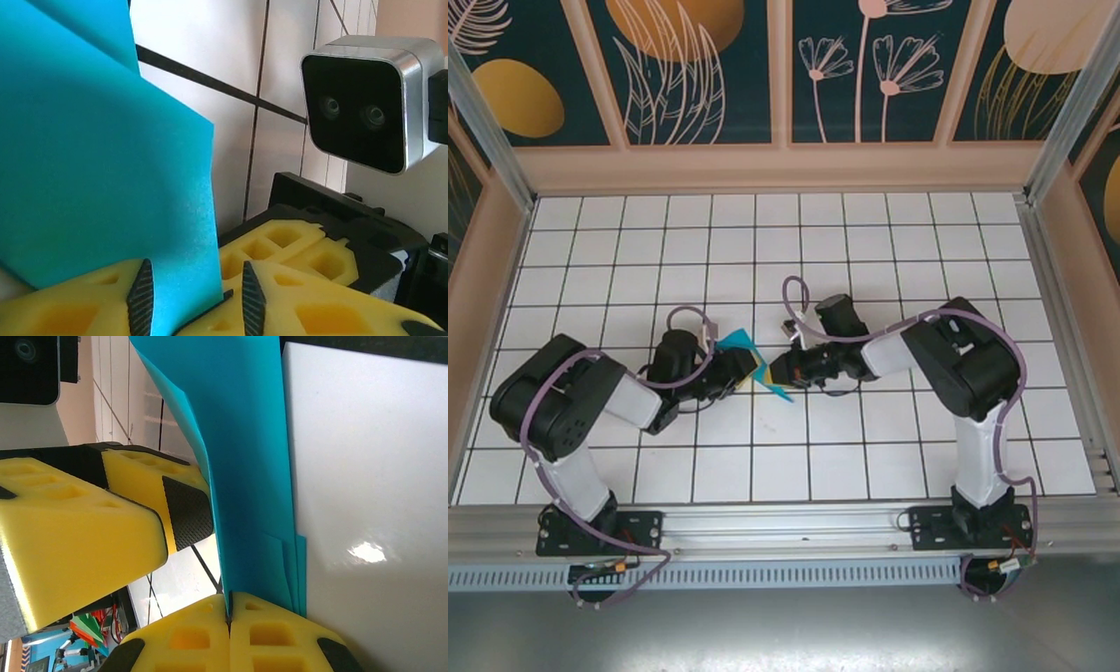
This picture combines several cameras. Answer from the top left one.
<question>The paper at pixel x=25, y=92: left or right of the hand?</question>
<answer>left</answer>
